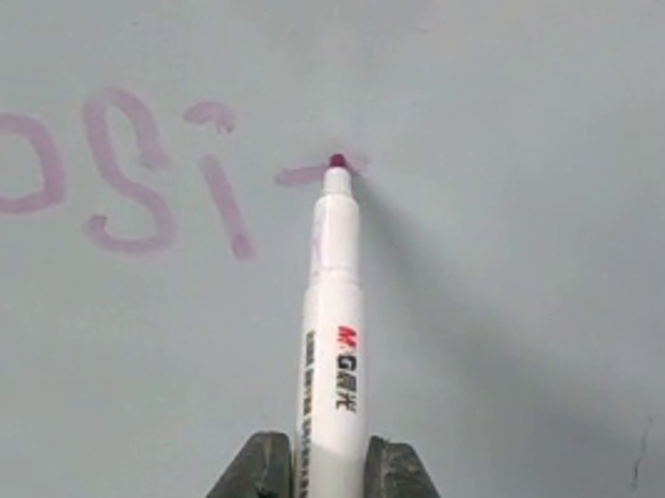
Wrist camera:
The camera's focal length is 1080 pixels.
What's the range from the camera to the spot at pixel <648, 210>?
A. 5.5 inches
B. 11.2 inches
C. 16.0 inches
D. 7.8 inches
D
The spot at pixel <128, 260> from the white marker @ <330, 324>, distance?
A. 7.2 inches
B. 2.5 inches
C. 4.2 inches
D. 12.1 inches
B
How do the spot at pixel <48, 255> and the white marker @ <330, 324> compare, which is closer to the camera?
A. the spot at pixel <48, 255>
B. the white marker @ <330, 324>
B
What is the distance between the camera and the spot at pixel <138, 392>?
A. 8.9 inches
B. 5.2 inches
A
